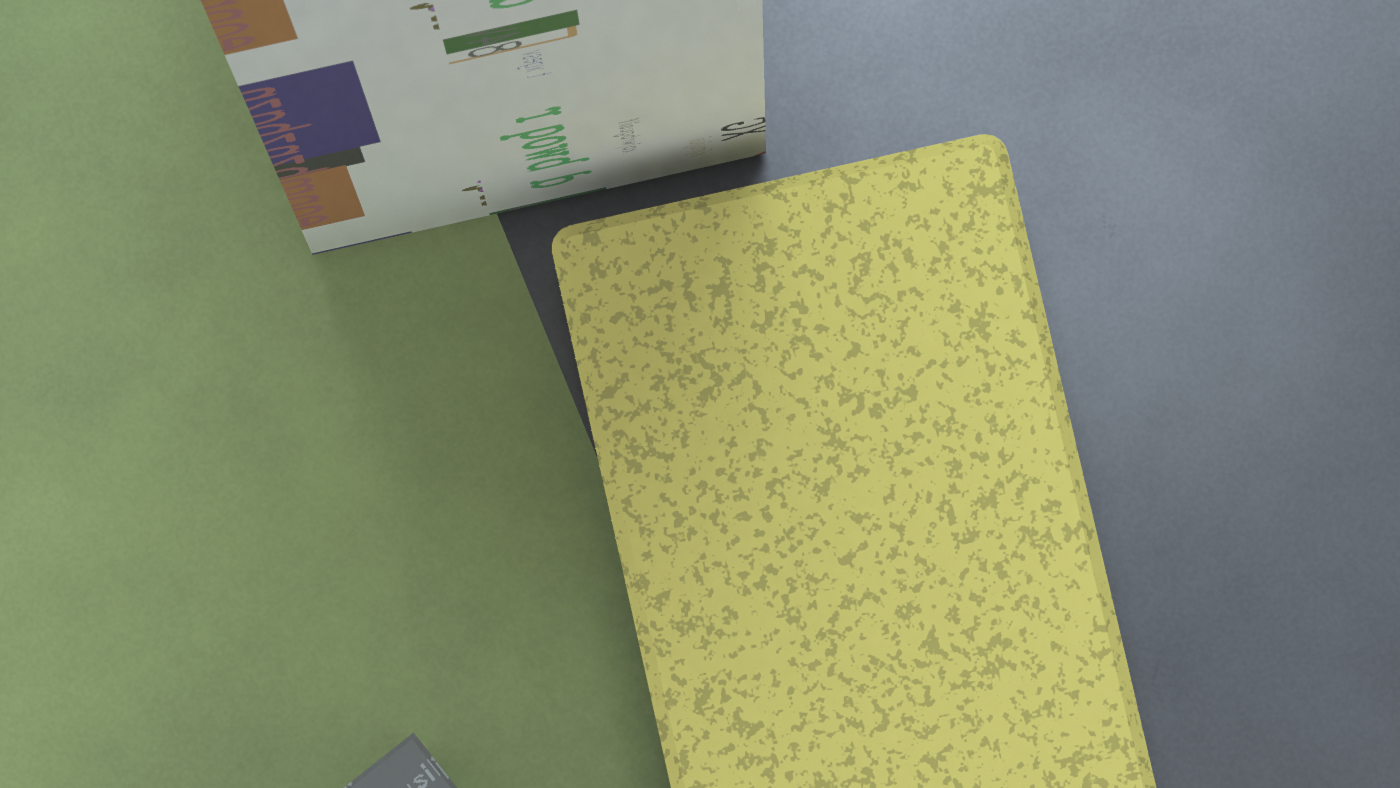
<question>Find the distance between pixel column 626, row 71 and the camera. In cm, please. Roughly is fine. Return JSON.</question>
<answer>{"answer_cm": 89}</answer>
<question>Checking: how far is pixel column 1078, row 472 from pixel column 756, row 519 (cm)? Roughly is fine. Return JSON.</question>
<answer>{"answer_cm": 5}</answer>
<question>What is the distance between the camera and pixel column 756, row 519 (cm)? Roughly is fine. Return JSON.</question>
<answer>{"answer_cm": 94}</answer>
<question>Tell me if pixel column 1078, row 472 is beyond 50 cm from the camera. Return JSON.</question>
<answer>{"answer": true}</answer>
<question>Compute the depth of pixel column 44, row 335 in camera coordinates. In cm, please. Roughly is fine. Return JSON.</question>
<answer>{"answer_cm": 97}</answer>
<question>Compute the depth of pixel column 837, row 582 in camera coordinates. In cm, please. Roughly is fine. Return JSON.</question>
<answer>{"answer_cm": 94}</answer>
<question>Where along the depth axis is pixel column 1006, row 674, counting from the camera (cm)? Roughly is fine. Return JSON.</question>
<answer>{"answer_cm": 94}</answer>
